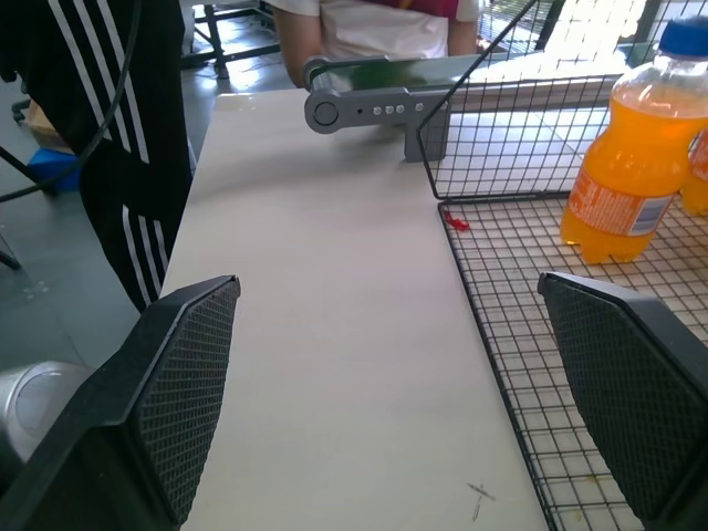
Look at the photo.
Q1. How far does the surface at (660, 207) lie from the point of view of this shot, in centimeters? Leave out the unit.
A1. 28.8

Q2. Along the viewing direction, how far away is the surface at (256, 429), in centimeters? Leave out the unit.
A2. 23.9

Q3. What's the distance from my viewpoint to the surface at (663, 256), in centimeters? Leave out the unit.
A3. 33.5

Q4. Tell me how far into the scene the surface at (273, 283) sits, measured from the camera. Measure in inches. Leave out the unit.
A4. 12.8

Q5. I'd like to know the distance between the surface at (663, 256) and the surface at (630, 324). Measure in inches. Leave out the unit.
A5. 13.0

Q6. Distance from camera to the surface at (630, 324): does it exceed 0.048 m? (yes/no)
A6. Yes.

